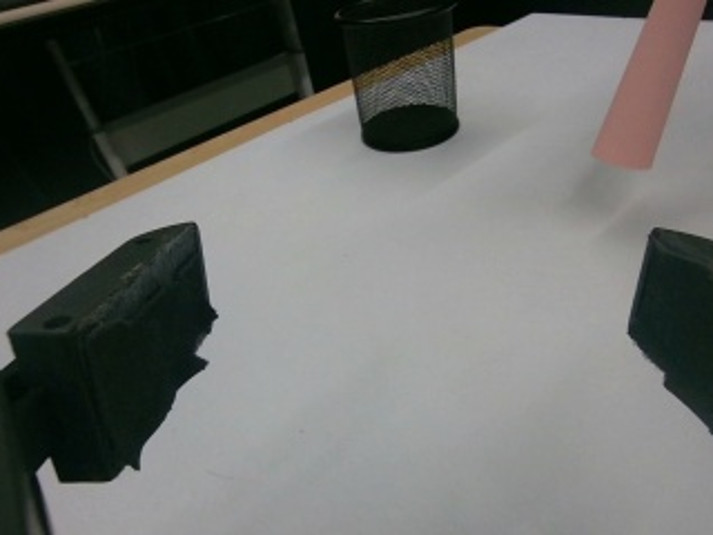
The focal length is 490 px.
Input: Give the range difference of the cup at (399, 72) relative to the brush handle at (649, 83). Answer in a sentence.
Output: Depth difference is 12.9 cm.
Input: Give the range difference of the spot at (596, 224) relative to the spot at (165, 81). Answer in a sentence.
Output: Depth difference is -138.6 cm.
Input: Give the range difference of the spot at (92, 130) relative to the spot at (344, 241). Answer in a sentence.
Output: Depth difference is 119.1 cm.
